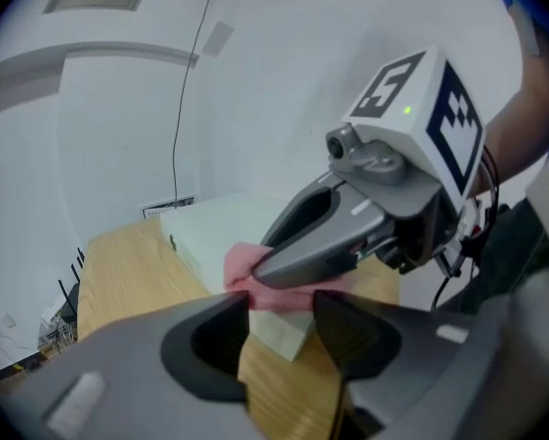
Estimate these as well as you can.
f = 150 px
How far does the camera sit from pixel (x=399, y=266) in centimetres? 12.0
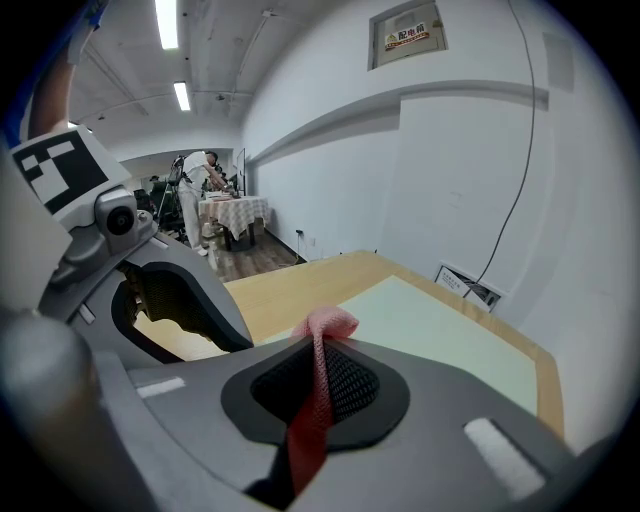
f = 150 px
How far does the camera sit from pixel (x=198, y=294) in centimetres? 8.3
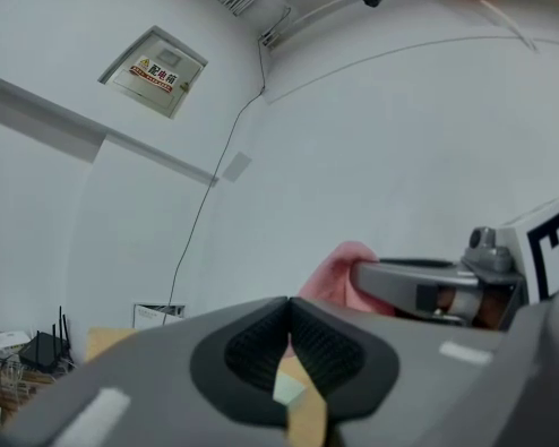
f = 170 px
How far does the camera sit from pixel (x=381, y=173) in centimetres? 52.0
